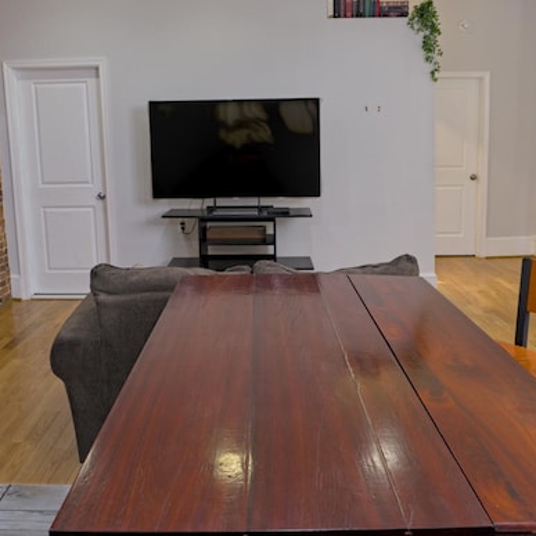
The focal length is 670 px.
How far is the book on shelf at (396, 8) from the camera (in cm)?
548.8
